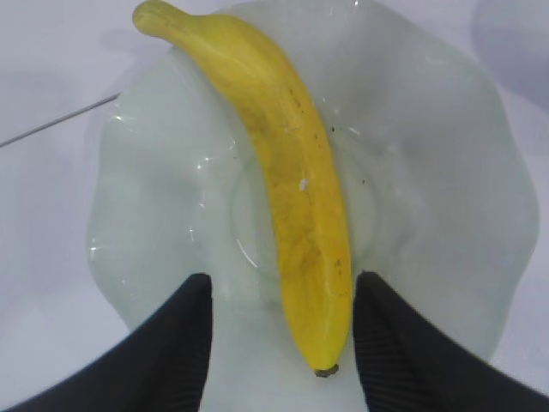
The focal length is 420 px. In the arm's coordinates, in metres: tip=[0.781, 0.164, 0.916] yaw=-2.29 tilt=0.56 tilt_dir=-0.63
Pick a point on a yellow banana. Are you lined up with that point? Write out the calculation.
Yellow banana: pixel (300, 190)
Going straight down, the gripper lands at: (291, 290)
Gap right in the picture ≈ 0.005 m
Gap up in the picture ≈ 0.050 m
Picture right, in the arm's axes = (cos(yaw), sin(yaw)) = (cos(-2.29), sin(-2.29)) = (-0.659, -0.752)
Picture up, in the arm's axes = (-sin(yaw), cos(yaw)) = (0.752, -0.659)
Move = gap right * picture right + gap up * picture up = 0.005 * (-0.659, -0.752) + 0.050 * (0.752, -0.659) = (0.034, -0.037) m
Goal = tip + move = (0.781, 0.164) + (0.034, -0.037) = (0.815, 0.127) m
Length of the move = sqrt(0.034^2 + (-0.037)^2) = 0.050 m
Lined up (within 0.02 m)? 0.050 >= 0.02, so no
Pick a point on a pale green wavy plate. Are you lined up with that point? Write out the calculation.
Pale green wavy plate: pixel (446, 172)
Going straight down, the gripper lands at: (291, 290)
Gap right in the picture ≈ 0.090 m
Gap up in the picture ≈ 0.067 m
Picture right, in the arm's axes = (cos(yaw), sin(yaw)) = (cos(-2.29), sin(-2.29)) = (-0.659, -0.752)
Picture up, in the arm's axes = (-sin(yaw), cos(yaw)) = (0.752, -0.659)
Move = gap right * picture right + gap up * picture up = 0.090 * (-0.659, -0.752) + 0.067 * (0.752, -0.659) = (-0.009, -0.112) m
Goal = tip + move = (0.781, 0.164) + (-0.009, -0.112) = (0.772, 0.052) m
Length of the move = sqrt((-0.009)^2 + (-0.112)^2) = 0.112 m
Lined up (within 0.02 m)? 0.112 >= 0.02, so no
